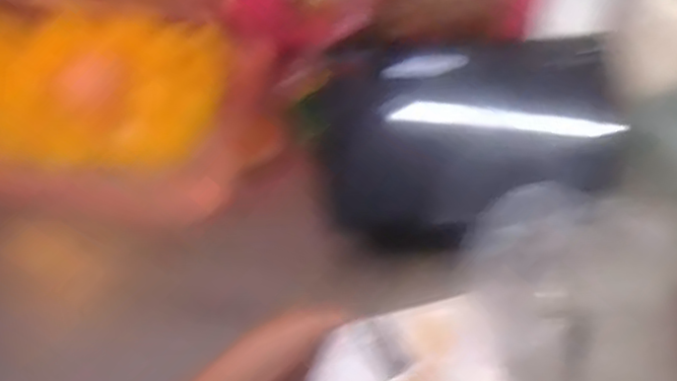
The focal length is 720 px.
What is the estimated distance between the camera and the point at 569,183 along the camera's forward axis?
660 millimetres

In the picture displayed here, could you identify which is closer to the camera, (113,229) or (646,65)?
(646,65)

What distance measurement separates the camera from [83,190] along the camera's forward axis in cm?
74.0

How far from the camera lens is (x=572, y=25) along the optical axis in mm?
692

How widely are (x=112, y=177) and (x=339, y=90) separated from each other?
26.3 centimetres

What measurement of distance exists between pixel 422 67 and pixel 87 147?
35.6 centimetres

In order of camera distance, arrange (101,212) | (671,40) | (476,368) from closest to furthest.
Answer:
(476,368)
(671,40)
(101,212)

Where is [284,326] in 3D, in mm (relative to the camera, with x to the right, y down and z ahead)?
(-40, 102, 543)

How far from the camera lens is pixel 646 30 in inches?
23.94

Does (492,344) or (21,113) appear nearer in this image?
(492,344)

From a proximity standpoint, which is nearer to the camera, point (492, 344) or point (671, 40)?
point (492, 344)

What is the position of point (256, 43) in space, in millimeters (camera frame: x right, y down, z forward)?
(-85, -154, 768)

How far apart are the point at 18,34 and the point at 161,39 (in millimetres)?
170

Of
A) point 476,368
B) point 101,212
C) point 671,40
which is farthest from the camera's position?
point 101,212

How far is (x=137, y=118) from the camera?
0.759 metres

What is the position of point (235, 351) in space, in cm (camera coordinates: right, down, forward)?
(-7.6, 11.9, 53.8)

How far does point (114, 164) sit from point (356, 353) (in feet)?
1.163

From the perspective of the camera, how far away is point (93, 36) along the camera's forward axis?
2.669ft

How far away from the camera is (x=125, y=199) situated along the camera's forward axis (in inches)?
29.35

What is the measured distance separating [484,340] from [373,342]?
0.271 feet

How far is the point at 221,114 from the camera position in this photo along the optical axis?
0.749 meters

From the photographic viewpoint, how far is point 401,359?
527 millimetres
